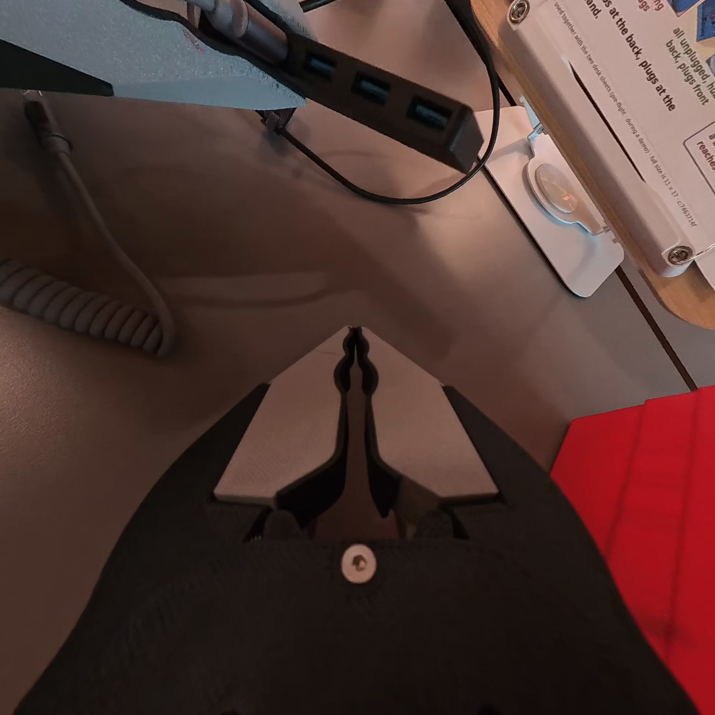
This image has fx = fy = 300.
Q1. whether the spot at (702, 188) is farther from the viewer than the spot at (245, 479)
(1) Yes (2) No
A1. 1

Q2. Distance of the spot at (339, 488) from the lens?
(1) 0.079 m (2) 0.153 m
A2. 1

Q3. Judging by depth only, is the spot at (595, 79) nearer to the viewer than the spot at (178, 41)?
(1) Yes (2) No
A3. 2

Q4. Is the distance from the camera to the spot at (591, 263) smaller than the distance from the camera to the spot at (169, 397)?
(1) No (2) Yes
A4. 1

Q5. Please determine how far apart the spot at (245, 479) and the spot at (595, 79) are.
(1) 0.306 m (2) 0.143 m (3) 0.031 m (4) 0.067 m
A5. 1

